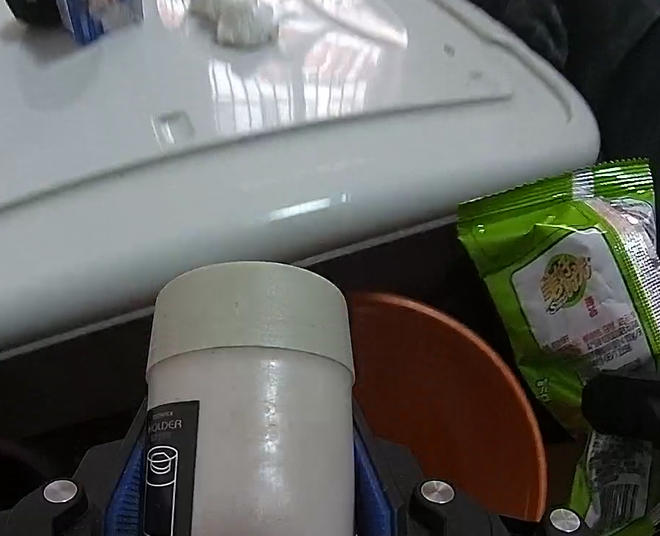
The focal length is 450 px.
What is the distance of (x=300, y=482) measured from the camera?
74 millimetres

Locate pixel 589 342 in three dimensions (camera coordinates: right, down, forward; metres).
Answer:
(0.076, 0.019, 0.113)

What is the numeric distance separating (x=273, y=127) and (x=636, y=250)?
0.605 ft

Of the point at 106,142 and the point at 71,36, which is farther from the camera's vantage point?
the point at 71,36

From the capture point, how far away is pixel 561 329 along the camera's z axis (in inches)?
4.72

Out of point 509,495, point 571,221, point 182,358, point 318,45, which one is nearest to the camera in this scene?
point 182,358

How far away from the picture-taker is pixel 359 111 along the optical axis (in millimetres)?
252

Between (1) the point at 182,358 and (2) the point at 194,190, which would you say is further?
(2) the point at 194,190

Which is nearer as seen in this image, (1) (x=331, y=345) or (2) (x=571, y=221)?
(1) (x=331, y=345)

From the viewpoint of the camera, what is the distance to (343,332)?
98mm

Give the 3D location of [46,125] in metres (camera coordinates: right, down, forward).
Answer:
(-0.158, -0.086, 0.210)

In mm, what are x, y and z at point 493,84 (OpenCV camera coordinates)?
(129, -140, 307)

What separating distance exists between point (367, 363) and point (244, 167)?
0.570 ft

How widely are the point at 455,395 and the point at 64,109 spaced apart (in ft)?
1.04

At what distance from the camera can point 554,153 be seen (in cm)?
27.4

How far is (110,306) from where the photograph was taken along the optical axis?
16.7 cm

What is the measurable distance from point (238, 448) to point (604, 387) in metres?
0.10

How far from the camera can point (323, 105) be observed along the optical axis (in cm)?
25.0

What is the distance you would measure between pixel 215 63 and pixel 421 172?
0.15m

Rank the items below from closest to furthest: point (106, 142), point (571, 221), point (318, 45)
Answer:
1. point (571, 221)
2. point (106, 142)
3. point (318, 45)

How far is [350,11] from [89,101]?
227 millimetres

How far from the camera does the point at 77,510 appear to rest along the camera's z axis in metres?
0.06

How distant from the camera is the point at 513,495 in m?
0.25
